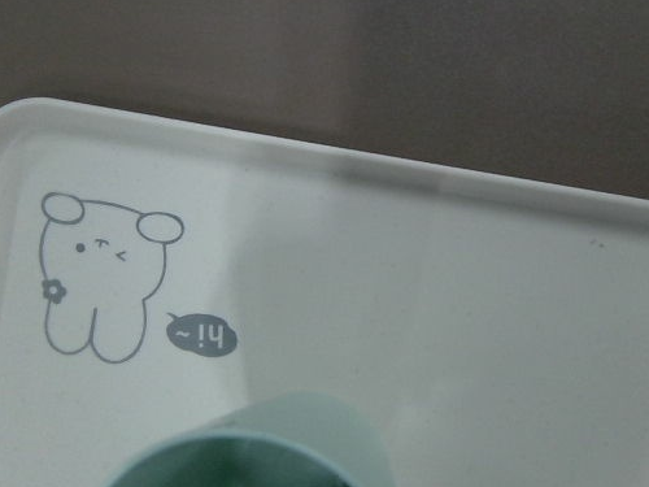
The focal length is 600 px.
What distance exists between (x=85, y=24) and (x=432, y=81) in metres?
0.14

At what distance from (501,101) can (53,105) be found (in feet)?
0.56

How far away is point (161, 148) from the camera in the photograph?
9.30 inches

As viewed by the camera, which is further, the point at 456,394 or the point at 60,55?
the point at 60,55

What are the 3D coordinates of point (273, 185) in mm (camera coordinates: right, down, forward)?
(-20, -23, 230)

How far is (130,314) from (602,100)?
19.8 centimetres

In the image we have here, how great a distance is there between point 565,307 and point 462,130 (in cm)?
7.5

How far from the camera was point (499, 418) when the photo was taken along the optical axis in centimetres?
22.1

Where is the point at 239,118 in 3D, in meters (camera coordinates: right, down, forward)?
(-0.033, -0.049, 0.235)

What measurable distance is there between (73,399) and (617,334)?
0.695 ft

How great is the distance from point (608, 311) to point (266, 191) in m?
0.13

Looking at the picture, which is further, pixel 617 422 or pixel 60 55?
pixel 60 55

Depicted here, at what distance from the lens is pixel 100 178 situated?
24.2 centimetres

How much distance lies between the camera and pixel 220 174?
234 millimetres

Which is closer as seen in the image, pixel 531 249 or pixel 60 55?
pixel 531 249

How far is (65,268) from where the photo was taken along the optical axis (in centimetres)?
24.6

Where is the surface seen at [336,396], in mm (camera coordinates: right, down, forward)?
(5, 58, 231)

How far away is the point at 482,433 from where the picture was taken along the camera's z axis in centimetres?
22.3

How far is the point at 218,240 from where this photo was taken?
9.27 inches

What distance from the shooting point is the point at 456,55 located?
220mm

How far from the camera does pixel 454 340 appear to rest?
223mm
